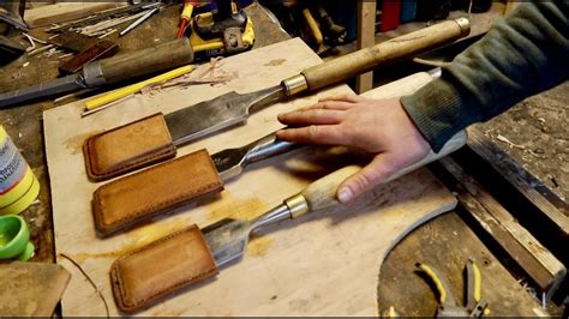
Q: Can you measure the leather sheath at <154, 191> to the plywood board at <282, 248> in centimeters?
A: Roughly 17.5 cm
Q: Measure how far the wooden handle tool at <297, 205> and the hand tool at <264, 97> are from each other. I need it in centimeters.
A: Roughly 22.2 cm
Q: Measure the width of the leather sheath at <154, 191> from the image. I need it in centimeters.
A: Roughly 5.7 cm
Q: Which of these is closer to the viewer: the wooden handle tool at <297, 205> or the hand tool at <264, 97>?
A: The wooden handle tool
